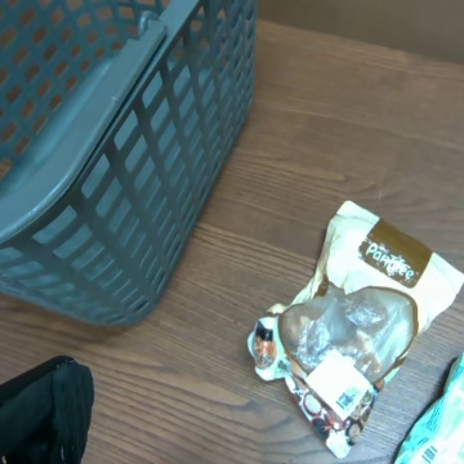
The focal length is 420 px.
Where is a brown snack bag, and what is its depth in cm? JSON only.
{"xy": [330, 342], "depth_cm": 38.9}
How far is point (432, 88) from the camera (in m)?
0.596
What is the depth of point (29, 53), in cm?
48.0
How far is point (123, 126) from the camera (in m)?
0.261
